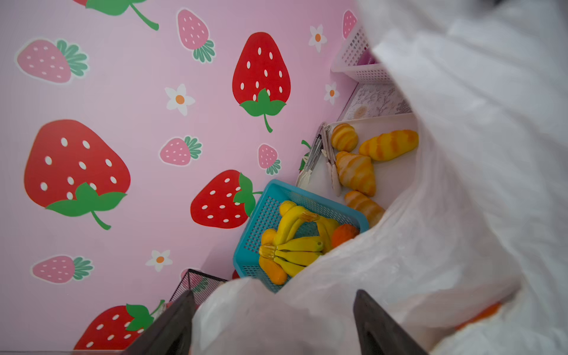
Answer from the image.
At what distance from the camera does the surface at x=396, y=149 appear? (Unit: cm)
41.7 cm

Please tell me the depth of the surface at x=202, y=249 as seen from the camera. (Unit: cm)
58.5 cm

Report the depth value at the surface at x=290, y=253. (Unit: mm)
515 mm

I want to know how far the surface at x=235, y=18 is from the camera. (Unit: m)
0.466 m

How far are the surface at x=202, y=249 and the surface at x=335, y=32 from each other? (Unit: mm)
716 mm

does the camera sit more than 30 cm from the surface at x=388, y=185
yep

